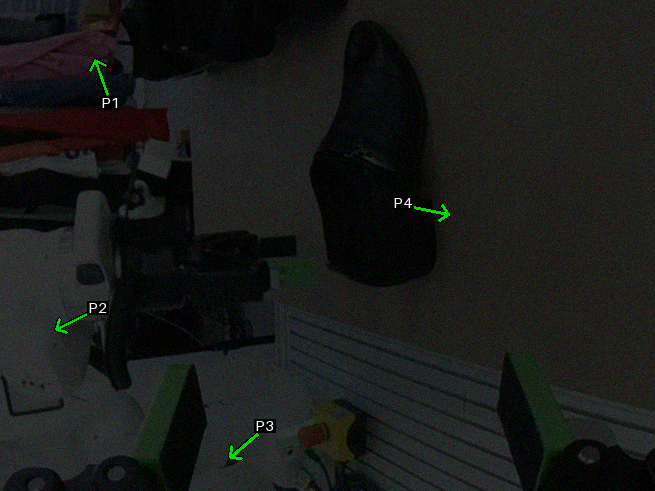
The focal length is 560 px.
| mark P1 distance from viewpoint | 201.4 centimeters |
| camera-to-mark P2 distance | 46.0 centimeters |
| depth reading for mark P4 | 52.1 centimeters |
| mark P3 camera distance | 93.7 centimeters |
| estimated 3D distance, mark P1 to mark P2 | 187.2 centimeters |
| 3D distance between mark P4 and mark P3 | 64.4 centimeters |
